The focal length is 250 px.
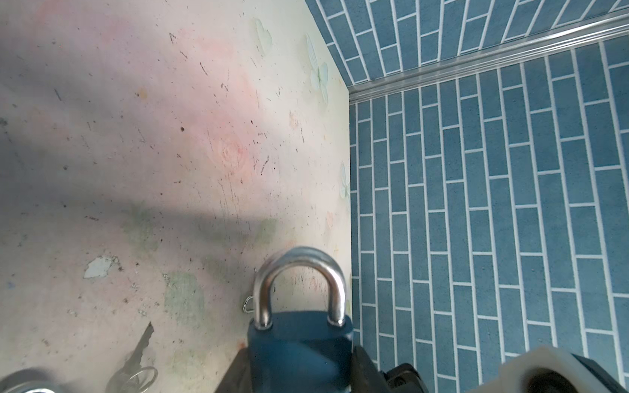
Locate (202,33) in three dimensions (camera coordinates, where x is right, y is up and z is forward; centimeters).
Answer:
(-9.8, 13.0, 21.9)

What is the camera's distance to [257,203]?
0.272 m

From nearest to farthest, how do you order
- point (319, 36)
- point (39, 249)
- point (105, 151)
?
point (39, 249) → point (105, 151) → point (319, 36)

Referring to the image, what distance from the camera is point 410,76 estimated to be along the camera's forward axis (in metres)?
0.680

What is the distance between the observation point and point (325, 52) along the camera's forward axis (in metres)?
0.526

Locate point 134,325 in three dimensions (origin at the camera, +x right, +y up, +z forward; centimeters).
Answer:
(-11.1, -7.4, 14.5)

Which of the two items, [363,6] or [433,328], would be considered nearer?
[363,6]

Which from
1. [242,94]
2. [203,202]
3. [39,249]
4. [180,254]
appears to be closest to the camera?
[39,249]

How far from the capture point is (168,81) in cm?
18.4

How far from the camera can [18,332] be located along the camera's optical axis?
3.92 inches

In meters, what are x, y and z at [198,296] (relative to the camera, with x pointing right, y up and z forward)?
(-0.092, -0.074, 0.191)

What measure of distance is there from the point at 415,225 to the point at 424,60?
376 millimetres

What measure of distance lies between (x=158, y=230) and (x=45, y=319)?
69 mm

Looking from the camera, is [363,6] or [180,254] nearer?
[180,254]

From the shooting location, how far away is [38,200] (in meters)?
0.112

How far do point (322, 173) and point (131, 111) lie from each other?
0.336 m

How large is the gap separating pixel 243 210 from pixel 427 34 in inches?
21.88

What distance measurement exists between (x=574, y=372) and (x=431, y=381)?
56.6cm

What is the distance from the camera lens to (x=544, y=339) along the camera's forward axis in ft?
1.660

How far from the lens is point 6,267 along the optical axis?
9.9 centimetres

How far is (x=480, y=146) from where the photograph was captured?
24.10 inches

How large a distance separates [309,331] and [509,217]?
636mm

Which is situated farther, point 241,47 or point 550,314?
point 550,314
